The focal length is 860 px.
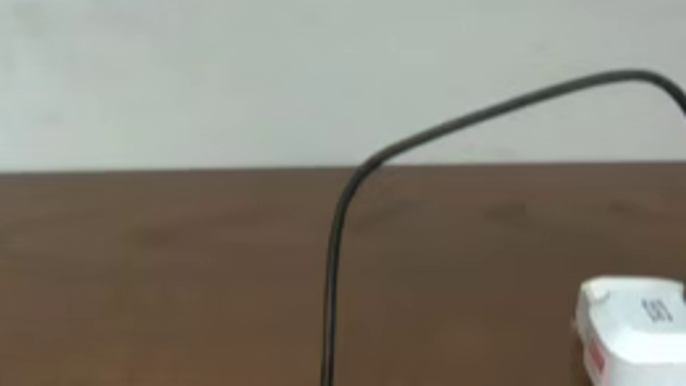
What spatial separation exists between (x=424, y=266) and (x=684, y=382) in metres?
0.19

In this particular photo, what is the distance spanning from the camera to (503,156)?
2.050ft

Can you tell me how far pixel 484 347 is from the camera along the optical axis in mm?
416

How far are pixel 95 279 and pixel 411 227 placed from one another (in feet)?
0.63

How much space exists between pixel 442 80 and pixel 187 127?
0.599 ft

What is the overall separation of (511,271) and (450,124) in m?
0.15

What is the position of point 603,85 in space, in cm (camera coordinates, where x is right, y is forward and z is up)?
(18.3, 60.7, 7.5)

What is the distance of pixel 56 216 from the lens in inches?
22.35

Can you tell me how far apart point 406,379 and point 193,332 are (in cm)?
11.6

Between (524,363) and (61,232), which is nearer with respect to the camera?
(524,363)

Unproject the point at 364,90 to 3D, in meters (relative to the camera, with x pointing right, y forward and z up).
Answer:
(0.015, 0.602, 0.070)

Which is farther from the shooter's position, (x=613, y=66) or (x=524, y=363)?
(x=613, y=66)

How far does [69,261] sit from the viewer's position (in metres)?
0.51

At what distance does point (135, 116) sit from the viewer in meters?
0.61

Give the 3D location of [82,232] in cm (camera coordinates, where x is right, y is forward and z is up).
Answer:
(-16.6, 54.6, -2.6)

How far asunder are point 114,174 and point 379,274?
9.61 inches

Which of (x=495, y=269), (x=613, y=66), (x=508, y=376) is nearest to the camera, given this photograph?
(x=508, y=376)

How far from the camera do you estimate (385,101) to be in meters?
0.61

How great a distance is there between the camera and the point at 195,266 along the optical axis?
502 millimetres

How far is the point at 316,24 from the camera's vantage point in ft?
1.92

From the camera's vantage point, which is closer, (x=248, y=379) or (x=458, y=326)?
(x=248, y=379)

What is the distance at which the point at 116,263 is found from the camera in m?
0.51

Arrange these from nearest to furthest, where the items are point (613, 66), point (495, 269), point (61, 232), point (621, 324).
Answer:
point (621, 324)
point (495, 269)
point (61, 232)
point (613, 66)
